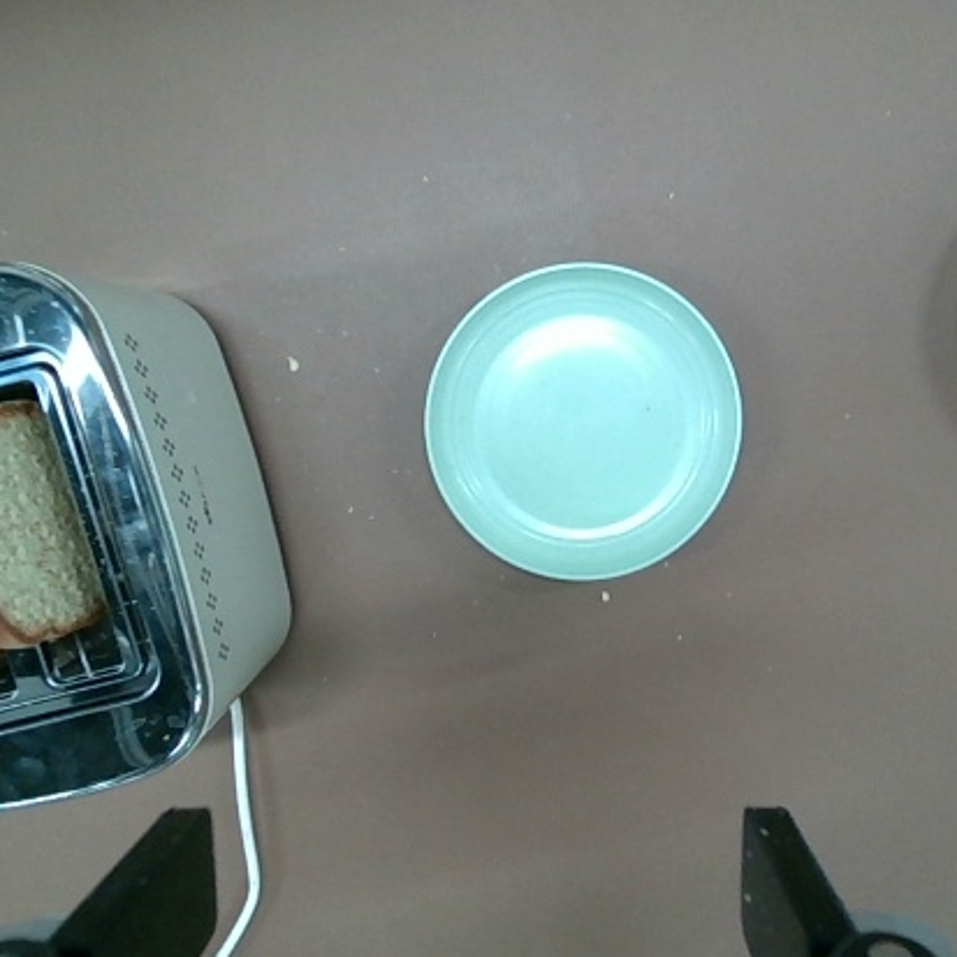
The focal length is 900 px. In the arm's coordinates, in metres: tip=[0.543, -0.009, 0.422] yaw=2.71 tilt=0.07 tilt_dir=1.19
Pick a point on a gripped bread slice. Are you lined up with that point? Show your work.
Gripped bread slice: pixel (8, 548)
Spot straight below the gripper: (520, 483)
Error right in the picture ≈ -0.217 m
Error up in the picture ≈ 0.007 m (as if seen from straight overhead; perspective puts the point's pixel below the landing spot)
Picture right, in the arm's axes = (cos(yaw), sin(yaw)) = (cos(2.71), sin(2.71)) = (-0.908, 0.418)
Picture up, in the arm's axes = (-sin(yaw), cos(yaw)) = (-0.418, -0.908)
Move = error right * picture right + error up * picture up = -0.217 * (-0.908, 0.418) + 0.007 * (-0.418, -0.908) = (0.194, -0.097) m
Target = tip + move = (0.543, -0.009) + (0.194, -0.097) = (0.737, -0.106) m
Length of the move = sqrt(0.194^2 + (-0.097)^2) = 0.217 m
Lined up (within 0.02 m)? 0.217 >= 0.02, so no
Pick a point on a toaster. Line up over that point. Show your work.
Toaster: pixel (100, 707)
Spot straight below the gripper: (520, 483)
Error right in the picture ≈ -0.195 m
Error up in the picture ≈ -0.076 m
Picture right, in the arm's axes = (cos(yaw), sin(yaw)) = (cos(2.71), sin(2.71)) = (-0.908, 0.418)
Picture up, in the arm's axes = (-sin(yaw), cos(yaw)) = (-0.418, -0.908)
Move = error right * picture right + error up * picture up = -0.195 * (-0.908, 0.418) + (-0.076) * (-0.418, -0.908) = (0.209, -0.013) m
Target = tip + move = (0.543, -0.009) + (0.209, -0.013) = (0.752, -0.022) m
Length of the move = sqrt(0.209^2 + (-0.013)^2) = 0.209 m
Already lined up (within 0.02 m)? 0.209 >= 0.02, so no
